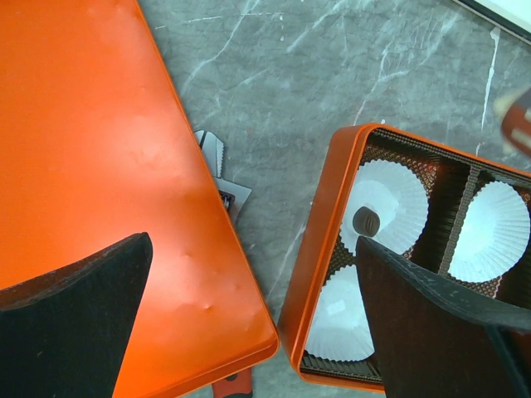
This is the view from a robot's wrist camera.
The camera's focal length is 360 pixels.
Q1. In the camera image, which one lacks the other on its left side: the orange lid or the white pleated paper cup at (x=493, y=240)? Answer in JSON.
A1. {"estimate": "the orange lid"}

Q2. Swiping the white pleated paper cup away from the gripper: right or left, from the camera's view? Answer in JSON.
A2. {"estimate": "right"}

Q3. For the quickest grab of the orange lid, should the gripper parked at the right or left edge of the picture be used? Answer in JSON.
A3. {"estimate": "left"}

